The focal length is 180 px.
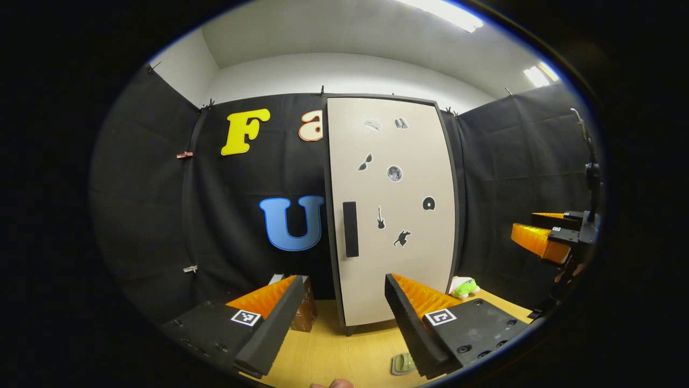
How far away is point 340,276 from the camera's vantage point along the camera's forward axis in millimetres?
427

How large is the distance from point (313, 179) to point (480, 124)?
4.135ft

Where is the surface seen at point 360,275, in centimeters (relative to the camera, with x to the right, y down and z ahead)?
(4.9, 24.8, 42.7)

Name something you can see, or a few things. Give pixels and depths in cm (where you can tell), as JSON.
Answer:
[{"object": "cabinet", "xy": [391, 210], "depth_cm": 43.6}, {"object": "table", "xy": [334, 350]}]

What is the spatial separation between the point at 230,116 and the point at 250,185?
53.1 centimetres

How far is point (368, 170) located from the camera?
1.450ft

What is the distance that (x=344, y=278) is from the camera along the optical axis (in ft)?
1.401

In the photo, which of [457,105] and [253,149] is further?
[457,105]

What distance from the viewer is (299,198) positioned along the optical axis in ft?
2.784

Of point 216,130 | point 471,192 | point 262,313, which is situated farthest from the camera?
point 471,192

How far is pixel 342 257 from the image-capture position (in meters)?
0.428

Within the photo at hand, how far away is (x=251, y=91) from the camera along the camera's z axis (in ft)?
2.746

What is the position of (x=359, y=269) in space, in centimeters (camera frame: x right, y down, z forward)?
(4.4, 22.4, 42.7)

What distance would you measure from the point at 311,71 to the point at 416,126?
104.1 cm

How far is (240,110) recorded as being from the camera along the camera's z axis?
79.7 cm

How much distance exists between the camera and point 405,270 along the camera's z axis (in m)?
0.427

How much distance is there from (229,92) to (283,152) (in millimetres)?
738

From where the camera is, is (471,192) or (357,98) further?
(471,192)
